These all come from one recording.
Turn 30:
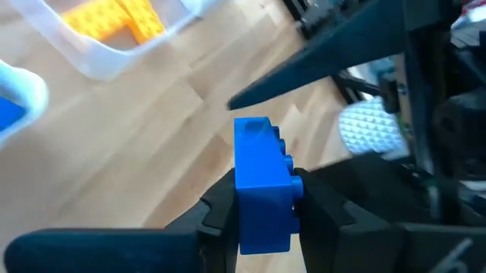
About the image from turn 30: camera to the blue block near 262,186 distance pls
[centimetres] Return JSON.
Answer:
{"value_cm": 8.3}
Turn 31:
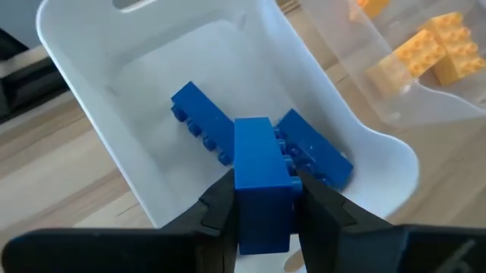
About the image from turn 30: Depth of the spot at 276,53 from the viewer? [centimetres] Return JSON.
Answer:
{"value_cm": 49.0}
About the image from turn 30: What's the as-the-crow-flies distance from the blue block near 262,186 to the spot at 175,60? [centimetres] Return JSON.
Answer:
{"value_cm": 29.4}
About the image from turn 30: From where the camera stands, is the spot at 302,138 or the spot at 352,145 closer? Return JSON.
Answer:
{"value": "spot at 302,138"}
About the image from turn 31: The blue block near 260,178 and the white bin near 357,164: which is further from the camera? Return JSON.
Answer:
{"value": "white bin"}
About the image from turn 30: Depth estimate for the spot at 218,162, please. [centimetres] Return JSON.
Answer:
{"value_cm": 33.8}
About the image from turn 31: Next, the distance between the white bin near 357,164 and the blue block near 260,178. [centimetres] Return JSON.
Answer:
{"value_cm": 12.4}
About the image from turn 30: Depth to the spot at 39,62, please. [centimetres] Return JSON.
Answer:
{"value_cm": 23.0}
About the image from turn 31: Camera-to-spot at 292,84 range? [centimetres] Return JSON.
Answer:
{"value_cm": 20.6}
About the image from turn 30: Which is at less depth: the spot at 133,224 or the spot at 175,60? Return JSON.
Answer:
{"value": "spot at 133,224"}
